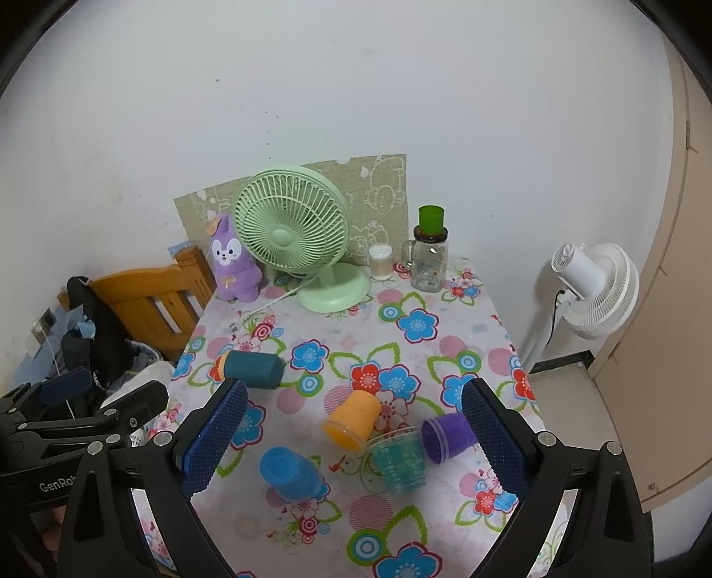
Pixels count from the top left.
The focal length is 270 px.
Give the depth of the purple cup seen at (445, 438) relative to the camera.
=> 28.9 cm.
how far away is the blue cup seen at (289, 474) from the purple cup seen at (445, 438)
=> 19.0 cm.
how much further is the dark teal tumbler seen at (252, 369) than the blue cup seen at (289, 474) from the cam
=> 16.7 cm.
Not the pixel distance, the real one: how far is the fan seen at (292, 222) from the dark teal tumbler seen at (252, 369)?
=> 25.4 cm.
Give the depth of the surface at (296, 163) relative to the camera.
=> 54.8 cm.
Compared with the fan seen at (292, 222), is the surface at (387, 292) farther from the camera?
=> Yes.
Estimate depth: the surface at (577, 268).
=> 51.5 cm.
